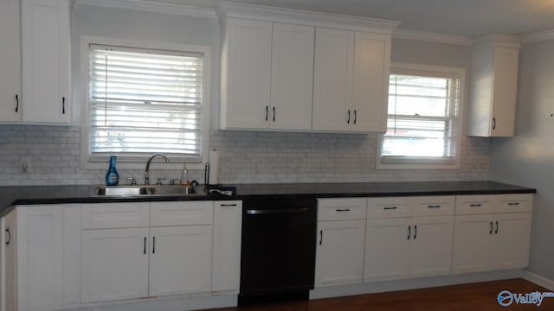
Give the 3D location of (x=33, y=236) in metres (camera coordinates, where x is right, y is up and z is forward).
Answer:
(-1.69, -0.56, 3.04)

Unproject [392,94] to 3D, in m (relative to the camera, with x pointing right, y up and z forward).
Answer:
(1.19, 0.63, 4.52)

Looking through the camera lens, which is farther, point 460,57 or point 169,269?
point 460,57

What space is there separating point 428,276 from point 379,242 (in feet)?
2.33

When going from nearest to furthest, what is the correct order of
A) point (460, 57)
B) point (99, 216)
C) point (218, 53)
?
point (99, 216) → point (218, 53) → point (460, 57)

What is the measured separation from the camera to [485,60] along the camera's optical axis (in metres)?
4.59

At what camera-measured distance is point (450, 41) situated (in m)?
4.64

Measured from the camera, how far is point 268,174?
4.16 metres

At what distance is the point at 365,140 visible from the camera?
446 centimetres

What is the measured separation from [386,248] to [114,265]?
2268 millimetres

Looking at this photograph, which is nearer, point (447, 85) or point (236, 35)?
point (236, 35)

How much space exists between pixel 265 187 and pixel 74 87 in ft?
5.89

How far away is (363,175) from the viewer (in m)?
4.48

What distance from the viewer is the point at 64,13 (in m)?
3.26

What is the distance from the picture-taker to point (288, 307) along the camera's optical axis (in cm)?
360

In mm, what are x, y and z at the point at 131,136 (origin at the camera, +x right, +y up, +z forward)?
(-1272, 162, 3832)

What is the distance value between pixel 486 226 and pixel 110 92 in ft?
12.0

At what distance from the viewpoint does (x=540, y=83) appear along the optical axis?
436 cm

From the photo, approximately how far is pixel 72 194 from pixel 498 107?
407 cm

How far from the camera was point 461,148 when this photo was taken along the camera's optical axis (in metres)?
4.82

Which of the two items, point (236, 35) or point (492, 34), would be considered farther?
point (492, 34)

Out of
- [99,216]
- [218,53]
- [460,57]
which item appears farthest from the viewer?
[460,57]

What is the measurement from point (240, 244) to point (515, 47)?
11.3 ft
